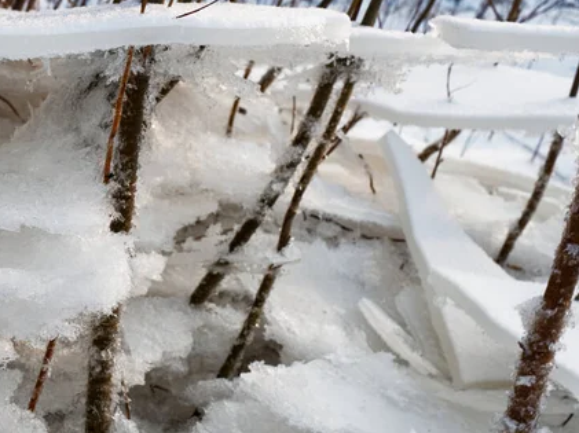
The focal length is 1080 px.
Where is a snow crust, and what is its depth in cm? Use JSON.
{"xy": [447, 253], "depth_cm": 144.0}
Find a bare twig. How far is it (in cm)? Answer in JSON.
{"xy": [541, 176], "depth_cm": 161.8}
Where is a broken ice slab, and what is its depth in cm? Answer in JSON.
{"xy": [476, 98], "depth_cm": 144.1}
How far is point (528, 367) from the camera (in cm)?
105.1
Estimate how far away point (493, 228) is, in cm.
179.4
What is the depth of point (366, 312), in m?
1.484
